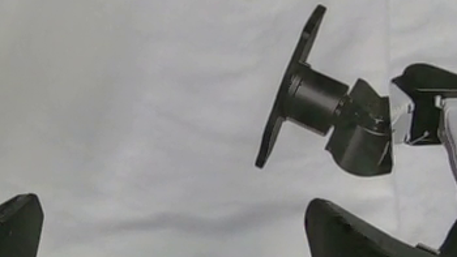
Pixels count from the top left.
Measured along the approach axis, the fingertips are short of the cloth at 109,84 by 15.6cm.
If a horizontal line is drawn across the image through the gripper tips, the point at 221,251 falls below it.
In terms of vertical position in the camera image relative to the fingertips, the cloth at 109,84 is further up.
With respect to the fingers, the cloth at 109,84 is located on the left.
